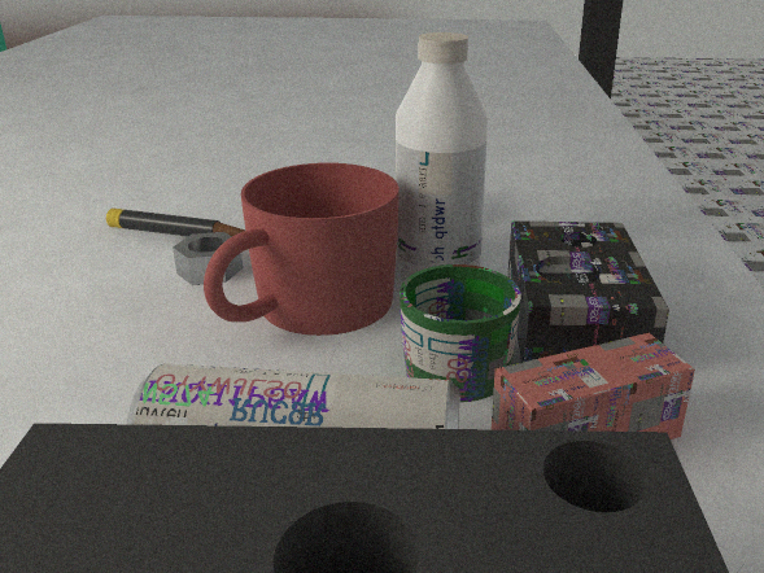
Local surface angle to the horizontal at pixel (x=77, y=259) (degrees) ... 0°
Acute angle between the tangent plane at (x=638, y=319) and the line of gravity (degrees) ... 0°
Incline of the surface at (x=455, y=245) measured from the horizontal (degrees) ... 90°
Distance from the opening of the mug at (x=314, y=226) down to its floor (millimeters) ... 68 mm
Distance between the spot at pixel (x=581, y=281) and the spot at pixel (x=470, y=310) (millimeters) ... 65 mm
